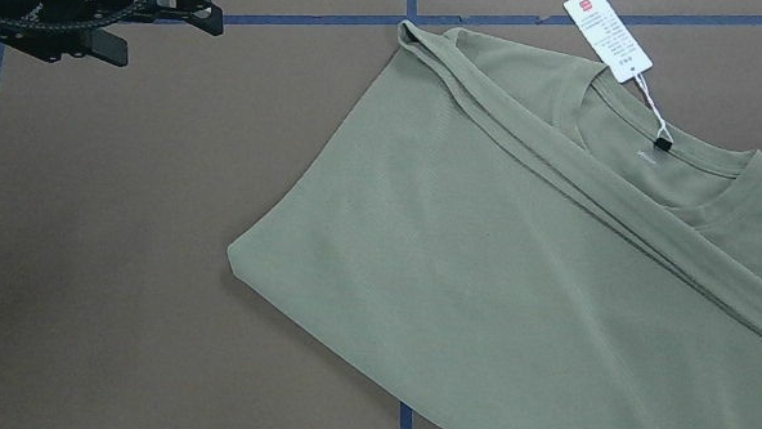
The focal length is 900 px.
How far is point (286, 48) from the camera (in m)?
0.889
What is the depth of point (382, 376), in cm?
76.2
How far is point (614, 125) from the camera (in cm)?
85.5
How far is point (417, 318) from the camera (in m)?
0.777
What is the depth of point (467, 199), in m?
0.826
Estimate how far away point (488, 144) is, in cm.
84.7
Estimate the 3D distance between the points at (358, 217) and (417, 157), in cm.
7.9
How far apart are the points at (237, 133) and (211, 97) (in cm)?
4.5
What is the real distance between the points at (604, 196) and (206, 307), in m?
0.371
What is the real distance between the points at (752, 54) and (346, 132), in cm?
40.7
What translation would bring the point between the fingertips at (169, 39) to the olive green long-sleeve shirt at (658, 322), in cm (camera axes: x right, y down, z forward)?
39.9, 23.8, 10.3
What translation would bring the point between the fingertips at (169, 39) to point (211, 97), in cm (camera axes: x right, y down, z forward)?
-1.1, 3.8, 17.9
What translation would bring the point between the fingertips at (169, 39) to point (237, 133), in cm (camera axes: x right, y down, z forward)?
1.5, 7.3, 17.1
